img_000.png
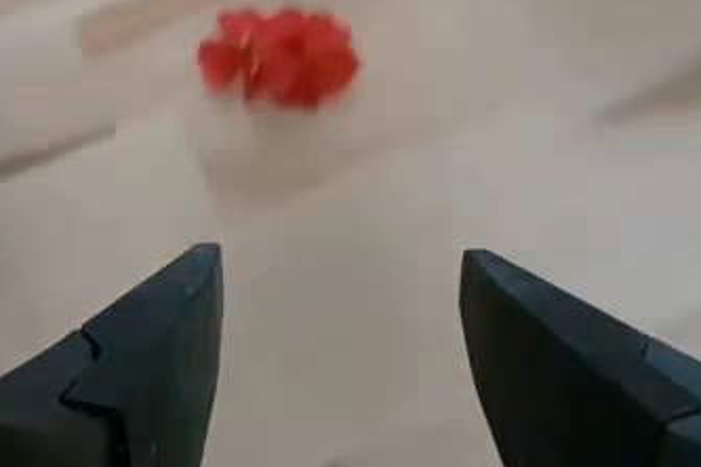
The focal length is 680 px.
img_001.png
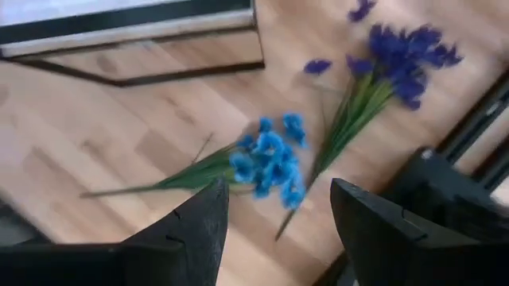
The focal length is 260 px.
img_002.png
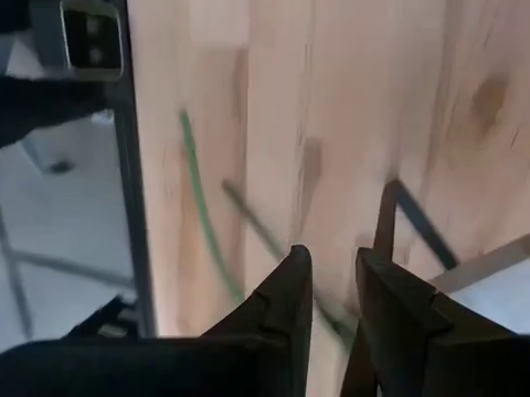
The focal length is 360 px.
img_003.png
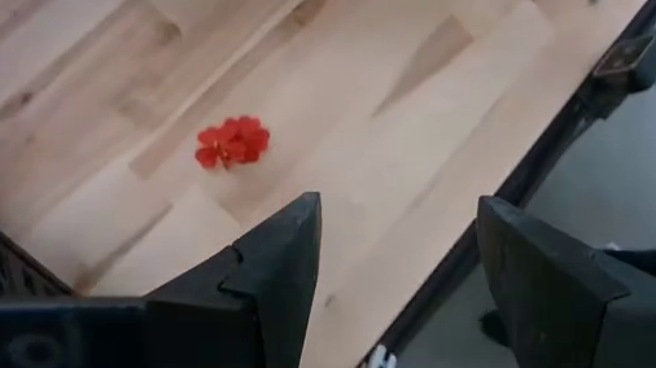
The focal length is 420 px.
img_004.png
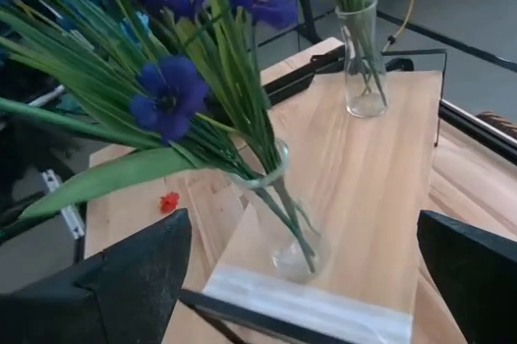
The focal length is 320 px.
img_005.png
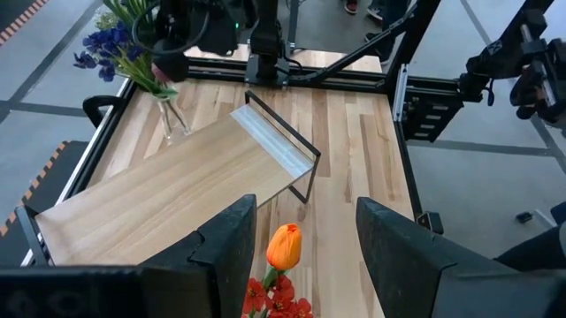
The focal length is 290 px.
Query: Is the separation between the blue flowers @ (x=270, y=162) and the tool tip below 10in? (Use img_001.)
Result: Yes.
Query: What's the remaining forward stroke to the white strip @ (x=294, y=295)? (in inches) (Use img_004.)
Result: Looks like 5.5in.
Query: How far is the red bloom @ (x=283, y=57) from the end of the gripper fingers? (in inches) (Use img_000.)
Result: 5.2in.
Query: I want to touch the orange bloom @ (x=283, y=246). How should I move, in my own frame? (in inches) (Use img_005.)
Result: Approximately 0.5in left, 4.4in down and 5.1in forward.
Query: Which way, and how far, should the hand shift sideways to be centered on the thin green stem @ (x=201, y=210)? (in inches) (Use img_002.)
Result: Looks like 3.8in left.
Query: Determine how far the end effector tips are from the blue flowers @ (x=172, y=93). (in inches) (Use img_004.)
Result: Looks like 3.1in.
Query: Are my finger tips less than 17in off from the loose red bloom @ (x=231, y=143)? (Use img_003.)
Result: Yes.
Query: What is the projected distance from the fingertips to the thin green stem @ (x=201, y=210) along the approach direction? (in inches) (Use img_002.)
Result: 6.9in.
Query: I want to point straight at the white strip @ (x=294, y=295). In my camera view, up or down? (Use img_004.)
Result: Go down.
